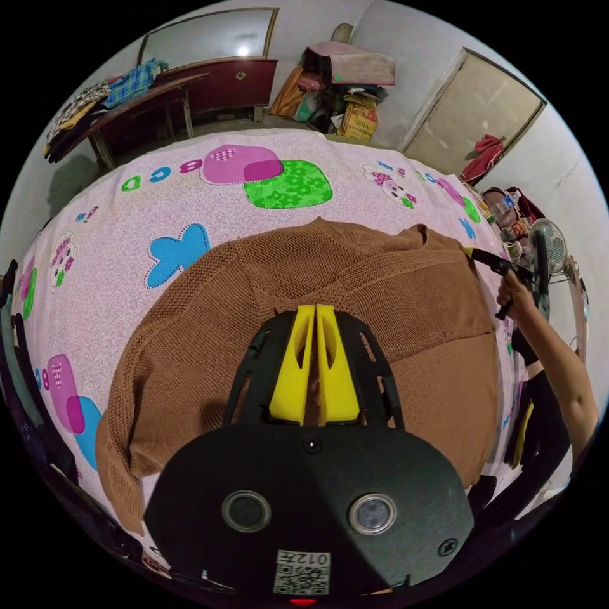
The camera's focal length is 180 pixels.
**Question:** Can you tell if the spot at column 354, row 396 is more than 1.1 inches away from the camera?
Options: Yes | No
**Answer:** Yes

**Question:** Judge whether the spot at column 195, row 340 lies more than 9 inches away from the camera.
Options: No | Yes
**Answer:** No

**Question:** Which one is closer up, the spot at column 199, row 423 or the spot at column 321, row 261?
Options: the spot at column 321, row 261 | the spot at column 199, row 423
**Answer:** the spot at column 199, row 423

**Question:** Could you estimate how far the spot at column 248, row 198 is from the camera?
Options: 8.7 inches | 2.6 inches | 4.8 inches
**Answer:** 8.7 inches

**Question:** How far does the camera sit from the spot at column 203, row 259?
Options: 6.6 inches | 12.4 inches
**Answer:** 6.6 inches

